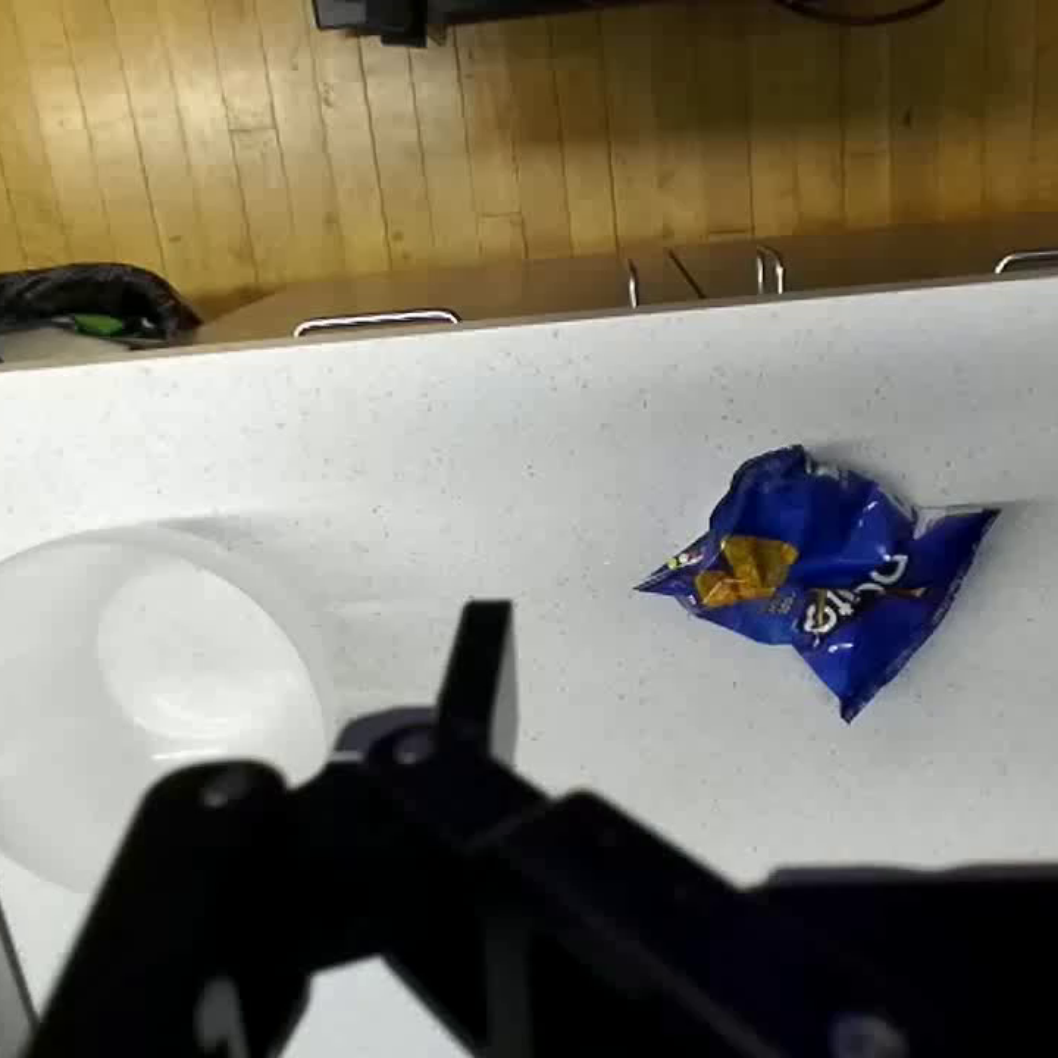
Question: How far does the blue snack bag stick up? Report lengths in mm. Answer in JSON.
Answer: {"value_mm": 57}

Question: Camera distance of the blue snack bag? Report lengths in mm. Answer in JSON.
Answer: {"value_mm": 541}

